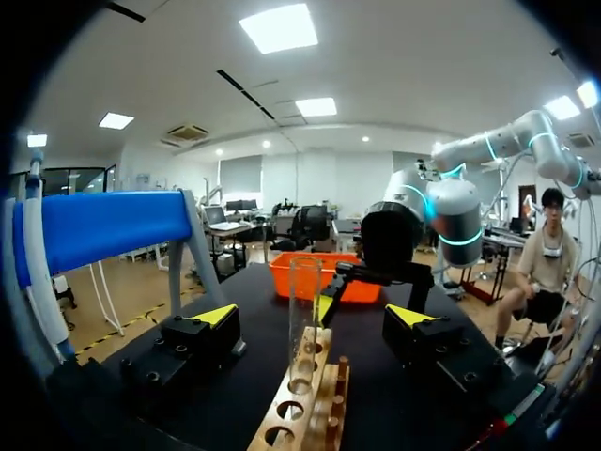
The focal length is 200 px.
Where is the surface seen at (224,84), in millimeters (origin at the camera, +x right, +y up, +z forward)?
(-1104, 1950, 1840)

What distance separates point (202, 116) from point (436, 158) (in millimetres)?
3543

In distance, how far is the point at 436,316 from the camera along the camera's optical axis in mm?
376

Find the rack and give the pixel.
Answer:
(306, 408)

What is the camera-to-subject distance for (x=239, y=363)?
0.848 feet

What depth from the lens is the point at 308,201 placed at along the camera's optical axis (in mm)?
5263

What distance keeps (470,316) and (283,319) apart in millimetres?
2037

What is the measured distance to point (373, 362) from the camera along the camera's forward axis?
0.879 ft

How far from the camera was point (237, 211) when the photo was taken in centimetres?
552.5

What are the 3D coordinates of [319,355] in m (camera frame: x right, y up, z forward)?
(0.010, -0.131, 0.190)

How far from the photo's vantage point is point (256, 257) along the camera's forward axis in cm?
350.7

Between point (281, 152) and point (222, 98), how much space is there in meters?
3.049

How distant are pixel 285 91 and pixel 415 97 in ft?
6.141

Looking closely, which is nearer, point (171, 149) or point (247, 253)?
point (247, 253)

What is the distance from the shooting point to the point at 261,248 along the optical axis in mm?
4266

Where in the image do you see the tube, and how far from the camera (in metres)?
(302,310), 0.122 metres

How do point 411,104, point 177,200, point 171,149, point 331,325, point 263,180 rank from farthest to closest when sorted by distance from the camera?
point 263,180 > point 171,149 > point 411,104 > point 331,325 > point 177,200

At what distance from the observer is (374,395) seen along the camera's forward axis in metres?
0.198

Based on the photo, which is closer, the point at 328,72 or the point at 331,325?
the point at 331,325
